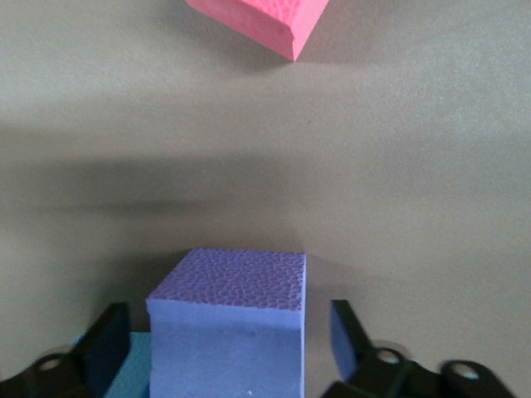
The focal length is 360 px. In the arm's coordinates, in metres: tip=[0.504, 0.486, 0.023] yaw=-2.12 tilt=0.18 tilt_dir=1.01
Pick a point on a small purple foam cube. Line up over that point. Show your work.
Small purple foam cube: at (226, 311)
Spot straight below the gripper: (230, 308)
Gap right in the picture ≈ 0.008 m
Gap up in the picture ≈ 0.018 m
Picture right, in the arm's axes = (cos(yaw), sin(yaw)) = (cos(-2.12), sin(-2.12)) = (-0.522, -0.853)
Picture up, in the arm's axes = (-sin(yaw), cos(yaw)) = (0.853, -0.522)
Move = gap right · picture right + gap up · picture up = 0.008 · (-0.522, -0.853) + 0.018 · (0.853, -0.522) = (0.011, -0.016) m
New position = tip + move = (0.504, 0.486) + (0.011, -0.016) = (0.515, 0.470) m
Length of the move = √(0.011² + (-0.016)²) = 0.019 m
Lined up to begin with (within 0.02 m)? 0.019 < 0.02, so yes
